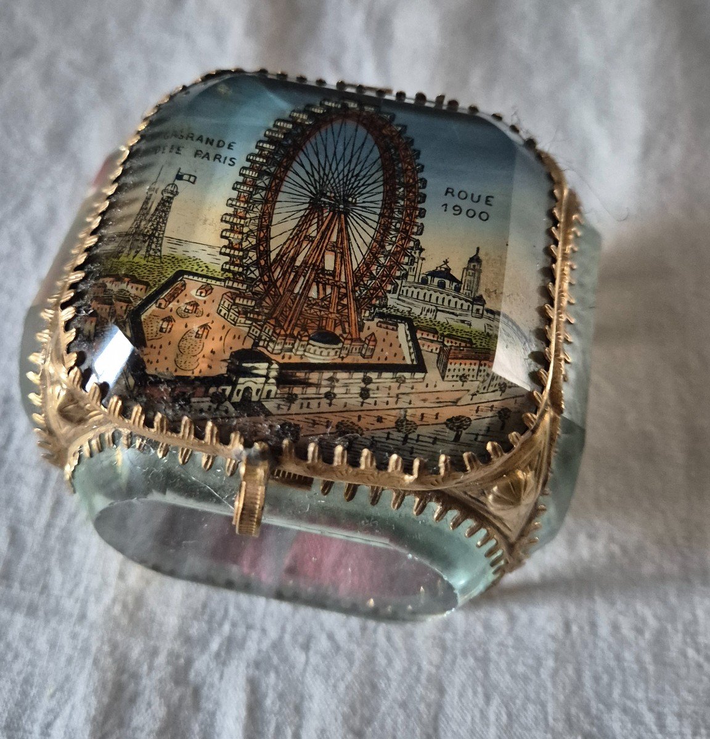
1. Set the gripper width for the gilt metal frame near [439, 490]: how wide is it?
6.4 cm
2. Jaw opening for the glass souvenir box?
6.9 cm
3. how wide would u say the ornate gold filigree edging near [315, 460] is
6.3 cm
